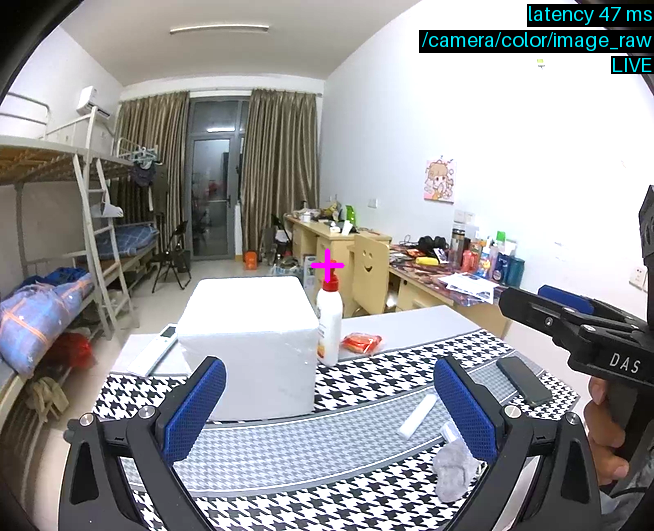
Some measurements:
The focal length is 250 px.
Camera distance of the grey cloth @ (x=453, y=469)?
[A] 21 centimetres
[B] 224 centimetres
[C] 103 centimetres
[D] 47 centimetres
A
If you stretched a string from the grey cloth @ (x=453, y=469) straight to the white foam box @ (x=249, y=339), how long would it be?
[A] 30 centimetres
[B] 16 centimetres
A
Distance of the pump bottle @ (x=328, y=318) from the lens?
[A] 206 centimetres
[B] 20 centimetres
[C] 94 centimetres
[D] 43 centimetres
D
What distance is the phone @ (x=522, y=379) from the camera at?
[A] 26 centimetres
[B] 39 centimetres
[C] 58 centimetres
B
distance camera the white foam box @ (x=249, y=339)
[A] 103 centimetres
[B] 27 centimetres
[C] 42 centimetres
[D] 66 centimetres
B
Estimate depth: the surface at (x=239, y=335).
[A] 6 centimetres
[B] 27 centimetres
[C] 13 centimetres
B
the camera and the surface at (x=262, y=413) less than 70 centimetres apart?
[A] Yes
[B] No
A
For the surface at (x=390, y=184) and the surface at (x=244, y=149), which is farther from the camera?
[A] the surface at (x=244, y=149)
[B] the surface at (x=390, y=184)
A
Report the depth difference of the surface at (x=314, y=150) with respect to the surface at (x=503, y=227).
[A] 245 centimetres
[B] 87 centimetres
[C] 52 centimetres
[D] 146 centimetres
A
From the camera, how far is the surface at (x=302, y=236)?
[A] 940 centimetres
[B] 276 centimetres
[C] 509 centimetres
B
